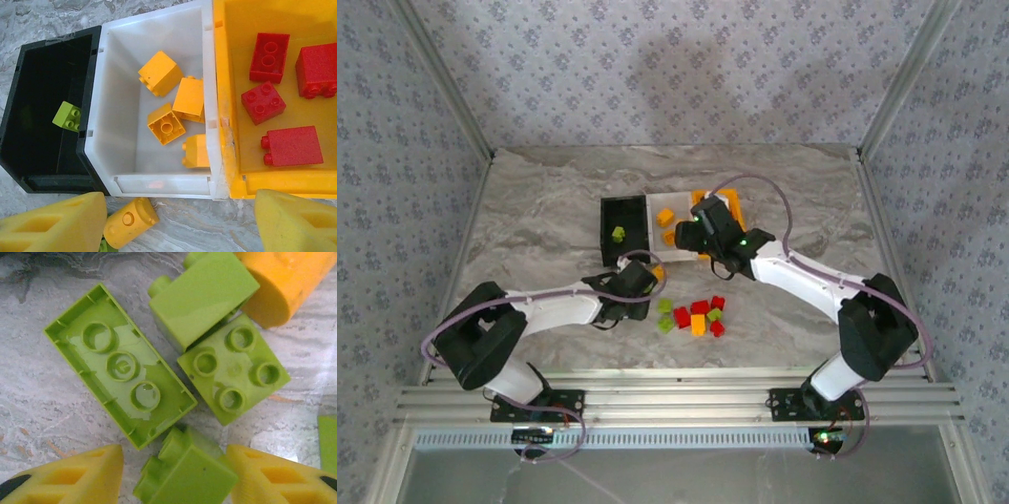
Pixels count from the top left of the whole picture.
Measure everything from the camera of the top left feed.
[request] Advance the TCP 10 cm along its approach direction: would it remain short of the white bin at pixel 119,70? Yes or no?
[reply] yes
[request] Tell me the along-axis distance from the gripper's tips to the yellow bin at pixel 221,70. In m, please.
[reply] Approx. 0.105 m.
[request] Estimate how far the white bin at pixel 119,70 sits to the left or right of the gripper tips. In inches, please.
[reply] Something like 2.6 in to the left.
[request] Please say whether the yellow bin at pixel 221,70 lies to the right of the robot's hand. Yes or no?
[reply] yes
